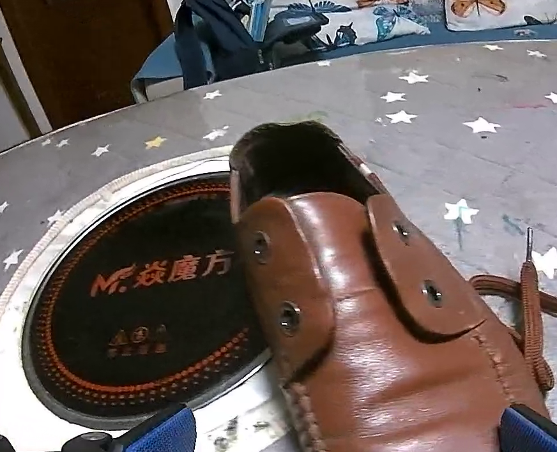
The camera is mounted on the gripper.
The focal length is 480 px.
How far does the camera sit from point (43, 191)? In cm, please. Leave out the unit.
49.0

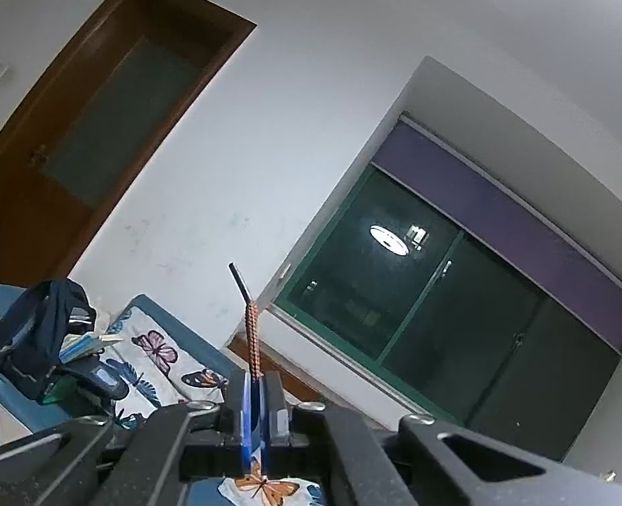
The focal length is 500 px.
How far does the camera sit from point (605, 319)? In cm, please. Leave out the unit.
270.8

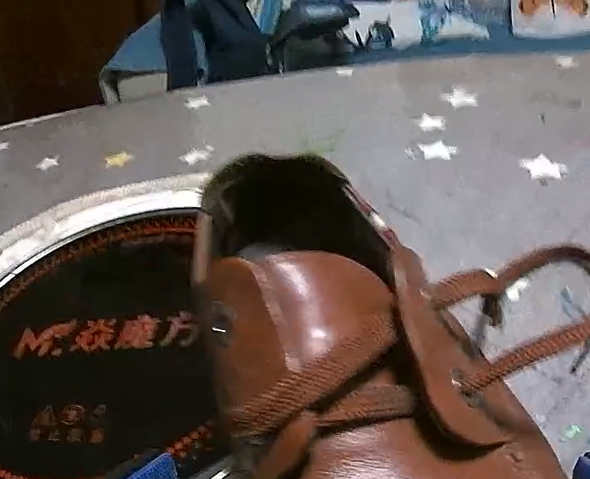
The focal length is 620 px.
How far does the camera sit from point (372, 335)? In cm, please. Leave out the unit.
15.3

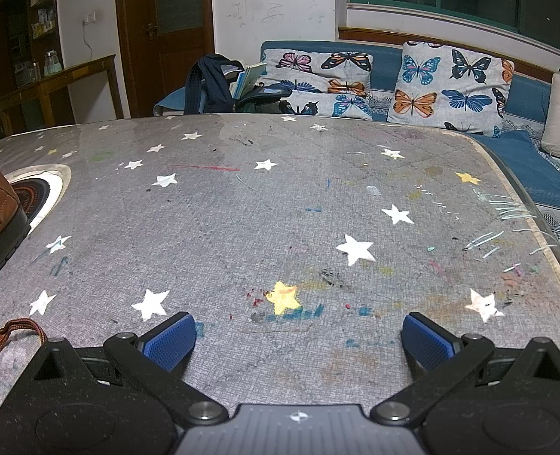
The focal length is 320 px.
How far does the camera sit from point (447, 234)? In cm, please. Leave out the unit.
20.5

